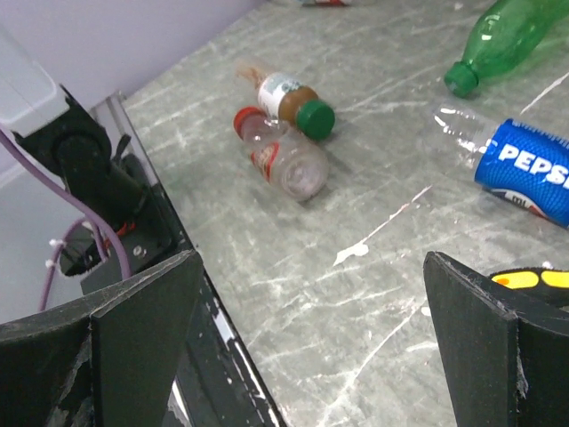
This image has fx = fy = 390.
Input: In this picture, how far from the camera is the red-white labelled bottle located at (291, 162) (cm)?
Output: around 34.7 cm
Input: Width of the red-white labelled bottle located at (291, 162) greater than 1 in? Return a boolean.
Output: true
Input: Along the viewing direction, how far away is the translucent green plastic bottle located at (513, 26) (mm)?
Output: around 363 mm
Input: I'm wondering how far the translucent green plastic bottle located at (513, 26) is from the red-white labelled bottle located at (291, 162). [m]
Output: around 0.248 m
